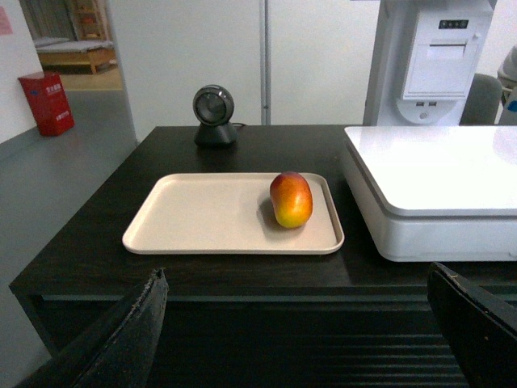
Relative to where the hand is now, is the flat beige tray seen at [211, 219] left or right?
Answer:
Left
Going 40 cm along the direction the fingers point: short of the dark red mango seen at [291, 200] still? True or false?
Answer:
False
Is the flat beige tray seen at [211, 219] still farther away than 20 cm along the line the tool tip is pointing? True or false?
Answer:
True
